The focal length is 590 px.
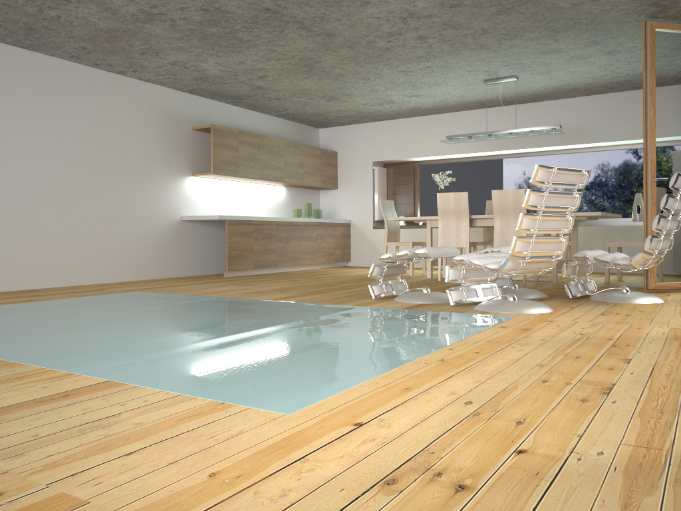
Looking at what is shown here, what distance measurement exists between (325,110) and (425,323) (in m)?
6.07

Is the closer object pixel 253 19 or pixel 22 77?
pixel 253 19

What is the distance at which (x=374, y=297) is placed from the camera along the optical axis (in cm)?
481

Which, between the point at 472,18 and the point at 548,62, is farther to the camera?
the point at 548,62

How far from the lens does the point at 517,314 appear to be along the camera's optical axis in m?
3.91

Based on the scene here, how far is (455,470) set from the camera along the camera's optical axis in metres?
1.32

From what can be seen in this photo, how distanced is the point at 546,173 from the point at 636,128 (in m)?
5.04

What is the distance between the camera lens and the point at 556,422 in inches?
65.3

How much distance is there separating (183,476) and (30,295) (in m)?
4.86

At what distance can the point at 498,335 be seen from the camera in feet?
10.1

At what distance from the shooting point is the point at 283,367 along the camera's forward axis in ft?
7.77

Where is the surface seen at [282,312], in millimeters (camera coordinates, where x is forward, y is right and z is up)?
(4089, -404, -517)

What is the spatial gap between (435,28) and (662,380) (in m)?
4.18

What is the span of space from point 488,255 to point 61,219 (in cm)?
455

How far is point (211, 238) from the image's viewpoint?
8.26m

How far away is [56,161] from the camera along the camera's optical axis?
248 inches

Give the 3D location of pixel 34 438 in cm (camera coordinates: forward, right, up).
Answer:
(155, -80, -53)

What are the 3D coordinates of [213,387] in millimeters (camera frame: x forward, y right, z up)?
(2061, -443, -523)

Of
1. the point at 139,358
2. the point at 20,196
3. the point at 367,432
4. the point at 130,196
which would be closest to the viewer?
the point at 367,432

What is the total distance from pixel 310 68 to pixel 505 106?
11.4ft

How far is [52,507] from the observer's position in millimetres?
1155

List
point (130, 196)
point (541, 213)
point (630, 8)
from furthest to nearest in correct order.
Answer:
point (130, 196) > point (630, 8) > point (541, 213)
